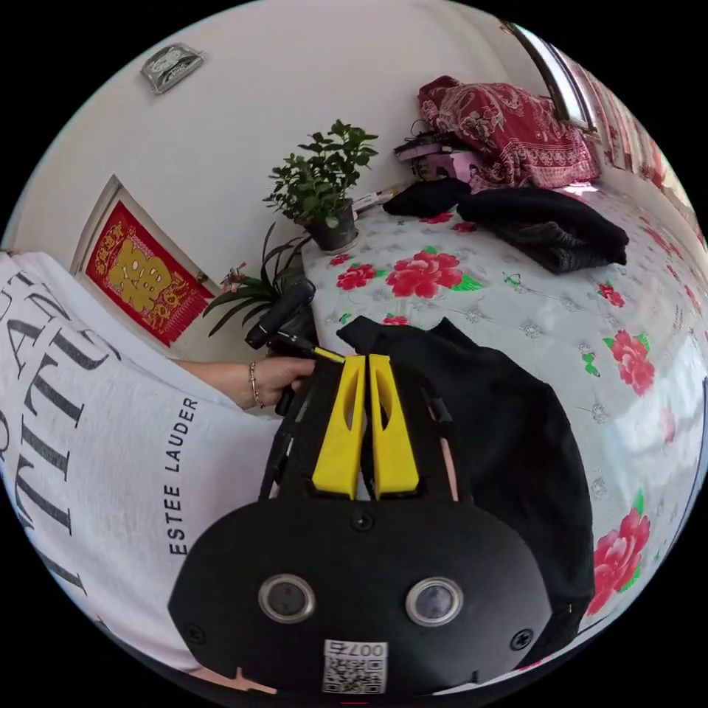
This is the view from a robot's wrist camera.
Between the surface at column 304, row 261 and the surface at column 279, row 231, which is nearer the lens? the surface at column 304, row 261
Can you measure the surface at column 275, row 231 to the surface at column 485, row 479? 1.518 m
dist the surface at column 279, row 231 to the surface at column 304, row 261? 0.428 m
